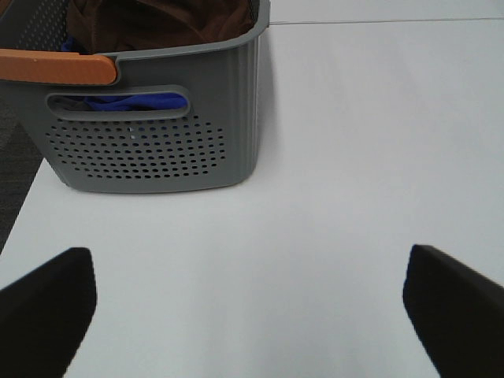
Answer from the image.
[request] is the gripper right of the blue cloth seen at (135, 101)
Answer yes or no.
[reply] Yes.
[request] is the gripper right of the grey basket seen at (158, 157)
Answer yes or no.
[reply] Yes.
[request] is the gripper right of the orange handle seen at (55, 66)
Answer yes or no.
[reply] Yes.
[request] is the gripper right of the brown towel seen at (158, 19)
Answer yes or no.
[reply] Yes.
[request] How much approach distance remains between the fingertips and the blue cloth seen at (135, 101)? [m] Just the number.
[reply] 0.248
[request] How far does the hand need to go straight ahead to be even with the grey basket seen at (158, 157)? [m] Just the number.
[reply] 0.273
